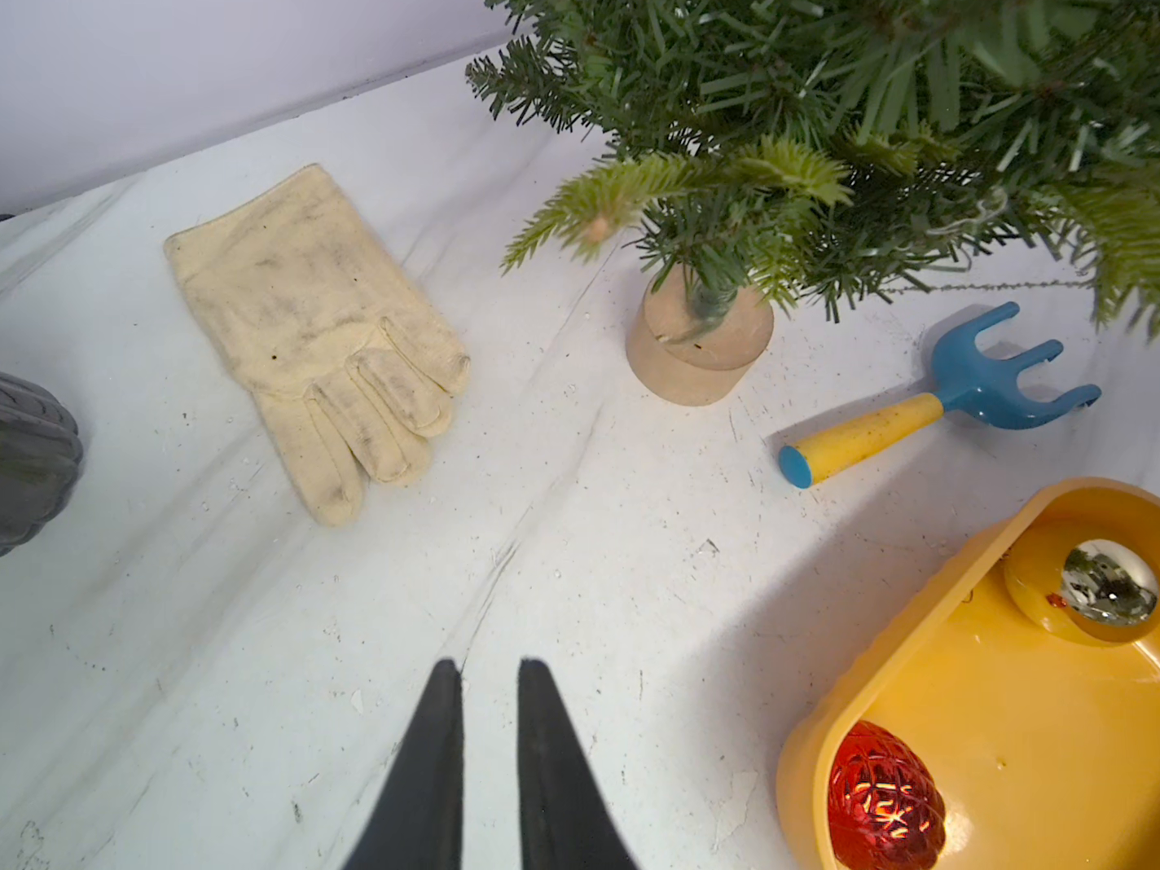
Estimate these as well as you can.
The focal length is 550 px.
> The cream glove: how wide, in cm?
12.8 cm
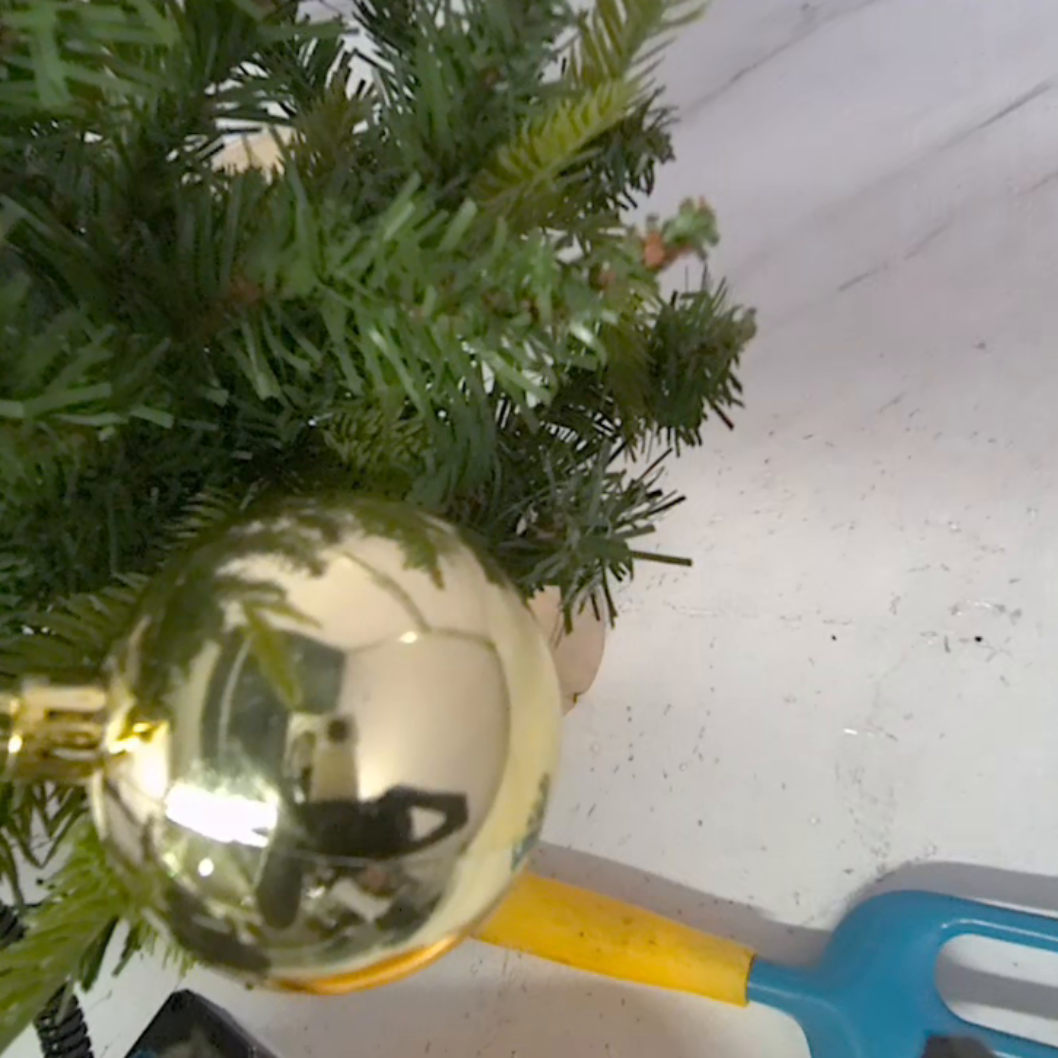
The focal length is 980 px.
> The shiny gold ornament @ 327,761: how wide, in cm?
5.3 cm
